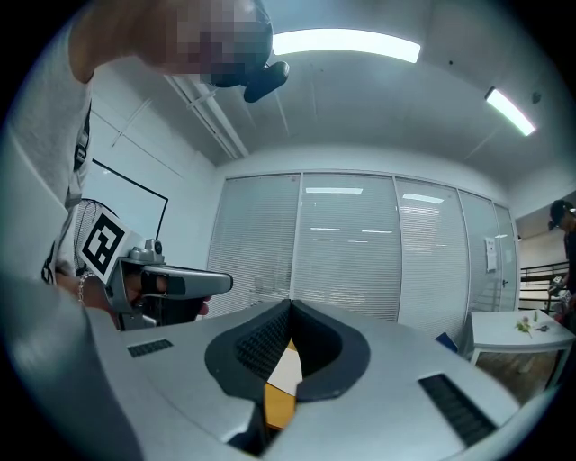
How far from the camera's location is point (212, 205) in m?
1.772

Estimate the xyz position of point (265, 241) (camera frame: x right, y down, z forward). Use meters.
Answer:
(-0.277, 0.144, 1.500)

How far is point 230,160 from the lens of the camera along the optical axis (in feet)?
6.377

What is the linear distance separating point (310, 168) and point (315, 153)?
0.271 metres

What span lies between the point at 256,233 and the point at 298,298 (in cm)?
84.7

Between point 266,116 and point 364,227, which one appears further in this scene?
point 266,116

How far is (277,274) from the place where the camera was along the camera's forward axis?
1.384m

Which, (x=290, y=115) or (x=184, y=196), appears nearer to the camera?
(x=184, y=196)

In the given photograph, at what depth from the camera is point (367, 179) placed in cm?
143.0

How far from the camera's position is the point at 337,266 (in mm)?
1274

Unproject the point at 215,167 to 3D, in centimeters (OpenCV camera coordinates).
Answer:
(-122.0, -101.8, 196.0)

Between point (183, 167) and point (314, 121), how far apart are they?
1.935 m

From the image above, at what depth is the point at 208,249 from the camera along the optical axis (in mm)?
1610

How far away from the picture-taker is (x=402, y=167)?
135.9 cm

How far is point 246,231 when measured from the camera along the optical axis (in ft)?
5.182

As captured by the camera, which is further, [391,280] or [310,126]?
[310,126]

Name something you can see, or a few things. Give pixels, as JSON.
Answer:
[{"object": "table", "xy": [282, 401]}]

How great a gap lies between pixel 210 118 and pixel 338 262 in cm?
218.7
